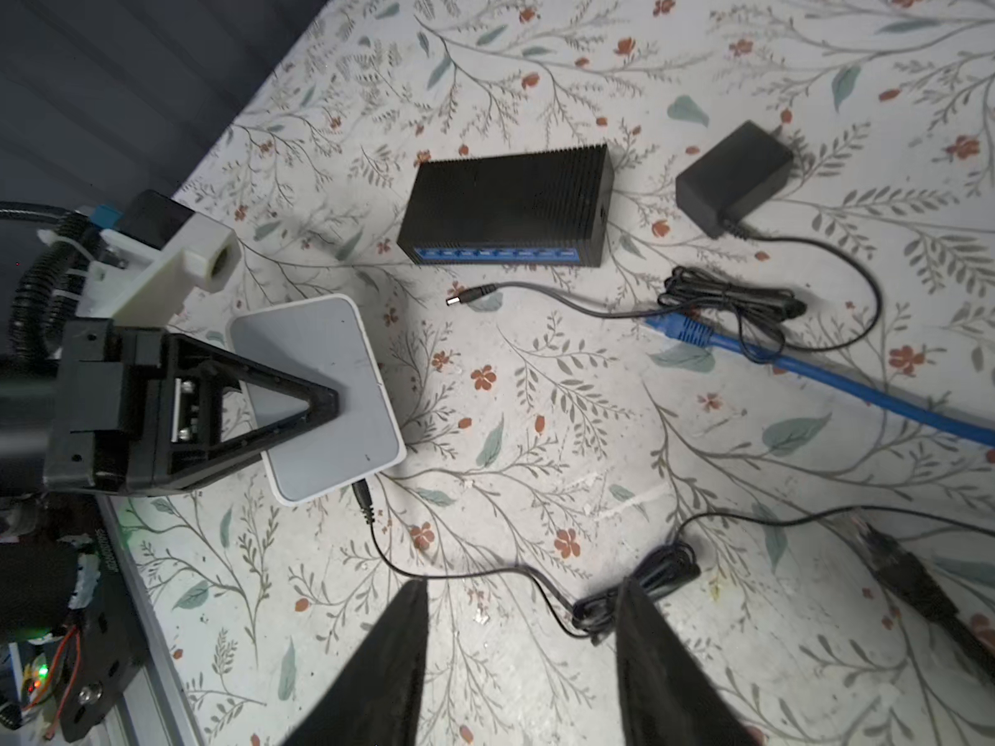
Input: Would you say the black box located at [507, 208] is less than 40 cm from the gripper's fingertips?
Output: Yep.
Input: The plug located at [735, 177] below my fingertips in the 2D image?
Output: Nope.
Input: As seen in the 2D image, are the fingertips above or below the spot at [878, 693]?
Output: Above.
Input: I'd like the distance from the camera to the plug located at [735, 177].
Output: 22.5 cm.
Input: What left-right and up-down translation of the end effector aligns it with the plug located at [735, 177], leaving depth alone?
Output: 11.8 cm to the right; 7.0 cm up.
